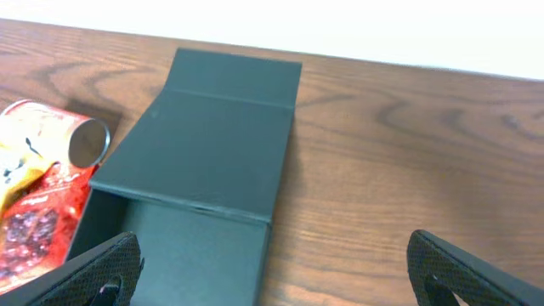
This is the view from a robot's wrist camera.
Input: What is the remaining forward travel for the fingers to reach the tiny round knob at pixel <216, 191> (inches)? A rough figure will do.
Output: I don't see a tiny round knob.
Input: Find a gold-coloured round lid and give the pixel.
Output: I can't spot any gold-coloured round lid.
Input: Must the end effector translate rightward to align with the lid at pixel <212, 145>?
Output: no
